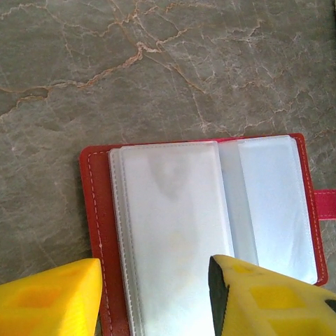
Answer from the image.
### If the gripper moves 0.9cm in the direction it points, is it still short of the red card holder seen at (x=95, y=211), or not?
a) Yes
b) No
a) Yes

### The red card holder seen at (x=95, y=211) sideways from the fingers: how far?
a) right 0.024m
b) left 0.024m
b) left 0.024m

